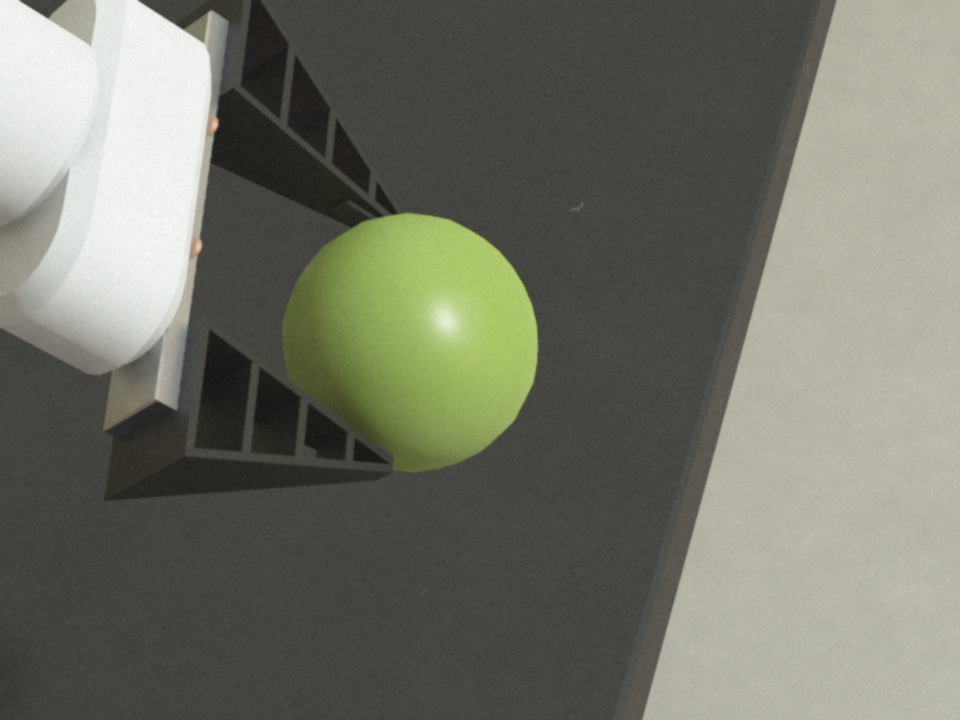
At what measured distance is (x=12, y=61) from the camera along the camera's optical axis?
0.517 m

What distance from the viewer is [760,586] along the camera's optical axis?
1.615 meters

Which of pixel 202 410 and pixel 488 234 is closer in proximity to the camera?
pixel 202 410

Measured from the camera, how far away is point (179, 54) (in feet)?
1.842

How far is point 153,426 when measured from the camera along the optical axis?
1.761 feet

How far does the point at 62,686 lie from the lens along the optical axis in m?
0.765

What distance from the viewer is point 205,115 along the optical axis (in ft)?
1.849

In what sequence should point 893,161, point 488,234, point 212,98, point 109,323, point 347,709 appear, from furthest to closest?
point 893,161 → point 488,234 → point 347,709 → point 212,98 → point 109,323

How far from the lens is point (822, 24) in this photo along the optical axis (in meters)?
0.986

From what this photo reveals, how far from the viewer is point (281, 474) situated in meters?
0.558

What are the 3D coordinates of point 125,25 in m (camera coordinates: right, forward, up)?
(-0.077, 0.552, 0.073)

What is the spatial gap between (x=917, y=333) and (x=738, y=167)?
2.909 ft

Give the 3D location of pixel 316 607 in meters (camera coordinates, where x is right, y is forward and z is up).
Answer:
(-0.050, 0.777, -0.076)

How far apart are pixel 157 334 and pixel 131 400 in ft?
0.049

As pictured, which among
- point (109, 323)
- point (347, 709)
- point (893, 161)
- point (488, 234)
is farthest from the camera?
point (893, 161)

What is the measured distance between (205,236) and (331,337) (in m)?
0.341

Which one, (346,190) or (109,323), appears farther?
(346,190)

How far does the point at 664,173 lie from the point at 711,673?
2.342 ft

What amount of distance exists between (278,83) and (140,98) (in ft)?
0.193

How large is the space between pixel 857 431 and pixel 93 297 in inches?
48.35

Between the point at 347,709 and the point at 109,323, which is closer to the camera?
the point at 109,323

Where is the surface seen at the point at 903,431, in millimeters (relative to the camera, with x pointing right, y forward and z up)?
(284, 1699, -48)

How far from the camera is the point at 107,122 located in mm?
536
